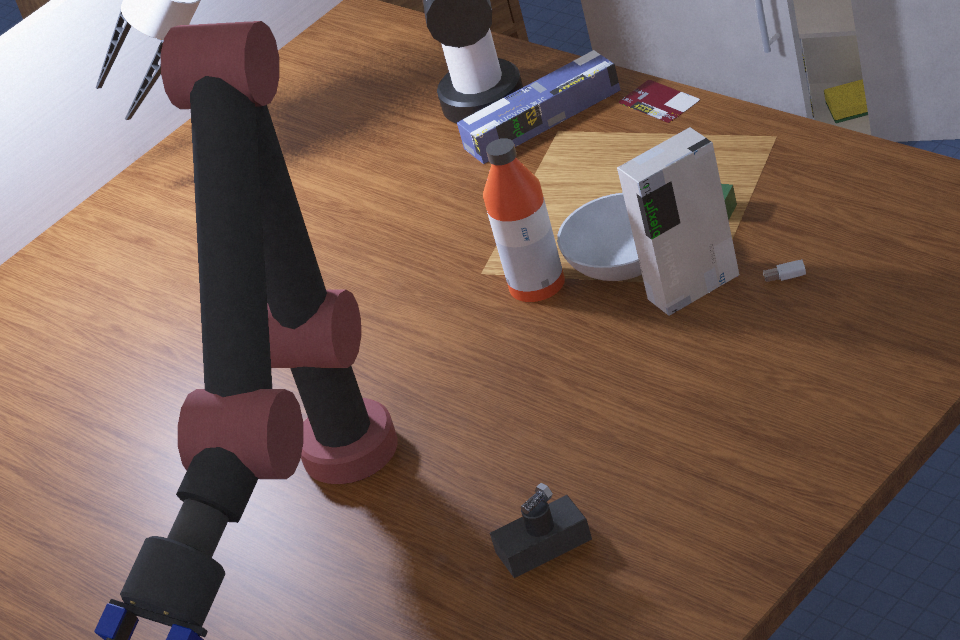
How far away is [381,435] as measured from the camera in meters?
2.396

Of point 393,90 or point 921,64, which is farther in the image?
point 921,64

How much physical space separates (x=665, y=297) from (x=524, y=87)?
0.452 m

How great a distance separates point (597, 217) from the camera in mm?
2612

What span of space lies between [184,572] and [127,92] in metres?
1.111

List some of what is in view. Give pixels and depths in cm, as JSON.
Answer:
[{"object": "cylinder", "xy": [539, 520], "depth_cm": 222.3}]

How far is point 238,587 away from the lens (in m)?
2.320

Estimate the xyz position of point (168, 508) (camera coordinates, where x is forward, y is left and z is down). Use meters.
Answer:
(2.437, 0.320, 0.193)

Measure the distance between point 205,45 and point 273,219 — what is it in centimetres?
18.9

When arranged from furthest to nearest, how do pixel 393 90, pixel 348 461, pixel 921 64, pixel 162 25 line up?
pixel 921 64 → pixel 393 90 → pixel 162 25 → pixel 348 461

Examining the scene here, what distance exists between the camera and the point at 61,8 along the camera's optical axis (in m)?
2.817

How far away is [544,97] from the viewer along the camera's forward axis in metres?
2.798

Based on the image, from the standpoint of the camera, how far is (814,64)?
4062mm

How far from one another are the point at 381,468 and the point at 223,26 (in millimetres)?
512

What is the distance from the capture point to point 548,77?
2.830 meters

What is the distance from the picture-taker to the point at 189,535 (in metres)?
1.976

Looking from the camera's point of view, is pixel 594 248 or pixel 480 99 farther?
pixel 480 99

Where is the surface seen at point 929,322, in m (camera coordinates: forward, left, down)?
(2.393, -0.453, 0.003)
